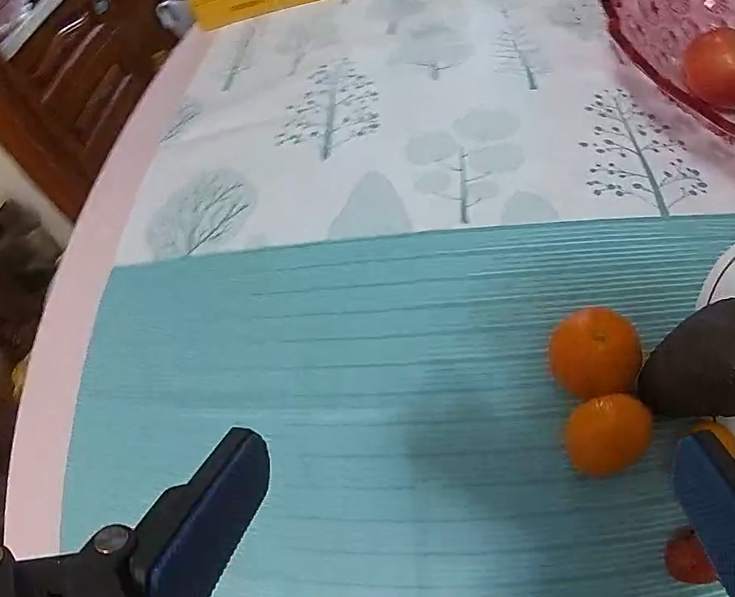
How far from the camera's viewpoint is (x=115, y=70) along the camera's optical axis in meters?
1.31

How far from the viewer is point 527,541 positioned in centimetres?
21.0

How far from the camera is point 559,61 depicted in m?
0.36

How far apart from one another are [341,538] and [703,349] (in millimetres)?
197

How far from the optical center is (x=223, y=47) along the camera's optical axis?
50.2 cm

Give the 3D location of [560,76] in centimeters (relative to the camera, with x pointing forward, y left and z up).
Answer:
(35.3, -14.7, 17.9)

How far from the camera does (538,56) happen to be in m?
0.37

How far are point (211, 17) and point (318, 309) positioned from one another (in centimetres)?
44.6

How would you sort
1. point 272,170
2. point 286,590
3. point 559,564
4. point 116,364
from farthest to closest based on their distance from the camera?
point 272,170
point 116,364
point 286,590
point 559,564

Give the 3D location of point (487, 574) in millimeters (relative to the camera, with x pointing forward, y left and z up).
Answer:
(208, -51, -131)

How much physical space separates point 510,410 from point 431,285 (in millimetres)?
87

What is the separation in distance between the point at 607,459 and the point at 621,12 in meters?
0.31

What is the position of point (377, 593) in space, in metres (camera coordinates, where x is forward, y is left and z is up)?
(0.216, 0.001, -0.143)

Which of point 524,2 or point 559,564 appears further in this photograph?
point 524,2

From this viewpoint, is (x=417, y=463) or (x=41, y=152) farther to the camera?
(x=41, y=152)

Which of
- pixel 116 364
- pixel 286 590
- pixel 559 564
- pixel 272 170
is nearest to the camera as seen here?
pixel 559 564

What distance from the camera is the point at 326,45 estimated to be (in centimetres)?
44.7

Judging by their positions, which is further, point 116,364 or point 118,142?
point 118,142

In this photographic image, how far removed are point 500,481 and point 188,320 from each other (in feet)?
0.72

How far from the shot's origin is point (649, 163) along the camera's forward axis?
0.29 metres

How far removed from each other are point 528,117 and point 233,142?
241 mm

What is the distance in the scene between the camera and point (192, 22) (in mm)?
1512

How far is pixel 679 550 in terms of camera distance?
0.17 metres
